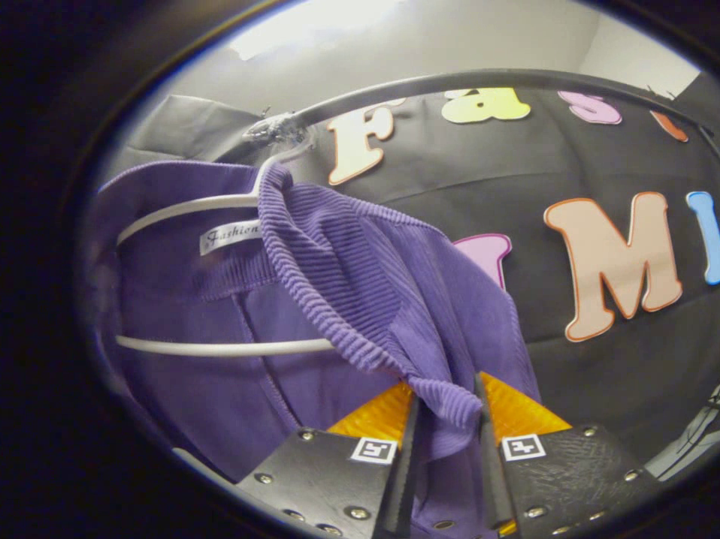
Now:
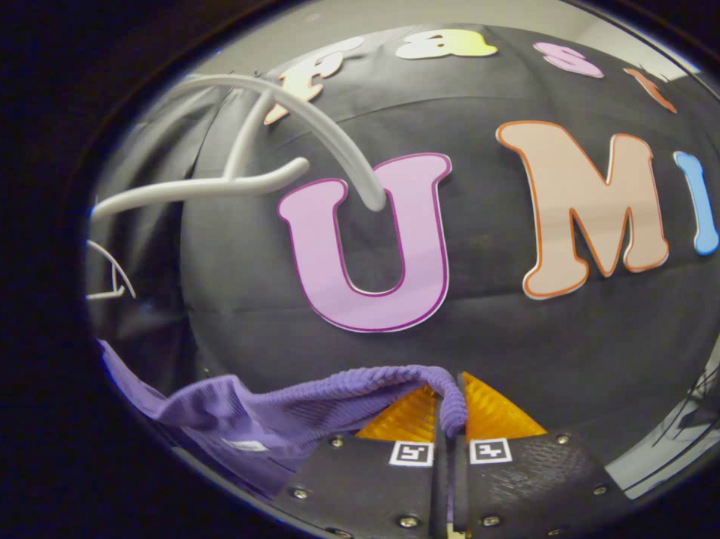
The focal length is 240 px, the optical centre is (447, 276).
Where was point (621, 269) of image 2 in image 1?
[640, 311]
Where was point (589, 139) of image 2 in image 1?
[614, 204]
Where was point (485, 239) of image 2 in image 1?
[538, 300]
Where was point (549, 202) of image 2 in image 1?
[584, 271]
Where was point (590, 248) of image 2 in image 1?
[615, 300]
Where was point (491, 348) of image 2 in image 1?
[542, 380]
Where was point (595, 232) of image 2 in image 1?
[619, 286]
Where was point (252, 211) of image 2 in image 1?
hidden
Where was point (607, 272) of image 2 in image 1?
[629, 315]
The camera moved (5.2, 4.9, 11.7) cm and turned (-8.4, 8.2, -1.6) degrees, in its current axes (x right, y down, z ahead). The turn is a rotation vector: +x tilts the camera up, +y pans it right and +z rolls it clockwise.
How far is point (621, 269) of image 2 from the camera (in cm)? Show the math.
Match in image 1: (640, 311)
Lens distortion: too large to triangulate
Depth by eye ~ 32.6 cm
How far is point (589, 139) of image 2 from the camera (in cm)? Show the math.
Match in image 1: (614, 204)
Lens distortion: too large to triangulate
Depth by eye ~ 29.7 cm
